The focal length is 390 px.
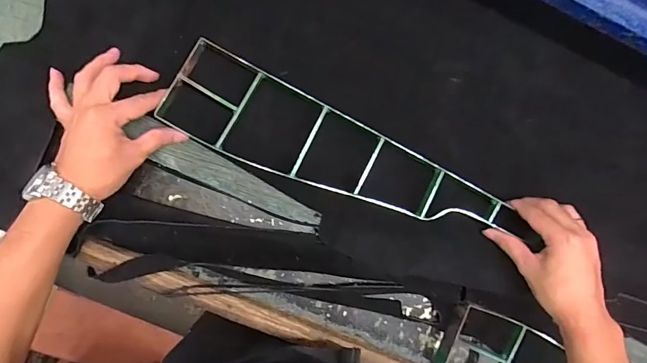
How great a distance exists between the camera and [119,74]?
411 mm

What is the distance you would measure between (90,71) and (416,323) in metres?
0.489

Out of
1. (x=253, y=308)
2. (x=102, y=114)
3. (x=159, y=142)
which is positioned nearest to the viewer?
(x=102, y=114)

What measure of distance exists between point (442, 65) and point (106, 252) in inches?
18.30

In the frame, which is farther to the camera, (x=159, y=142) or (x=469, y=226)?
(x=469, y=226)

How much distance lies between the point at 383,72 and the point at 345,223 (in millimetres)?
197

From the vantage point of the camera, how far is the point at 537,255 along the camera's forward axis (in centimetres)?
44.4

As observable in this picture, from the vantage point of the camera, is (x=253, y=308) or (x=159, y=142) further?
(x=253, y=308)

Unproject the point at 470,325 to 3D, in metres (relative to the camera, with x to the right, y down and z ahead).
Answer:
(0.199, 0.194, 0.537)

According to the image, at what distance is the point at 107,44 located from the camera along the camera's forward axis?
445 mm

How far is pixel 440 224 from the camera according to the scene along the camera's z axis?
0.485 m

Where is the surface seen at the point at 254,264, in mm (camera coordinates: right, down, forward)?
(-86, 104, 495)

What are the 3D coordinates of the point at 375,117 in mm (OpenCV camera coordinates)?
(67, -82, 502)

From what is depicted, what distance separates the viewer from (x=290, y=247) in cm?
48.8

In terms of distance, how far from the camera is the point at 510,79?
0.491 m

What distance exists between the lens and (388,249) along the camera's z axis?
495mm

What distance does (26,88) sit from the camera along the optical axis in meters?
0.438

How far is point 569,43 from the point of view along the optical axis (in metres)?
0.476

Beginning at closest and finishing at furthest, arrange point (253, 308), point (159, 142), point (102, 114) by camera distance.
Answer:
point (102, 114), point (159, 142), point (253, 308)

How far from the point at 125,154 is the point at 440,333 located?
1.448 ft

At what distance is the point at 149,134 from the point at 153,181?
7.3cm

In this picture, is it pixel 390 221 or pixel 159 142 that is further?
pixel 390 221

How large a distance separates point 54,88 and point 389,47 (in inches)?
15.33
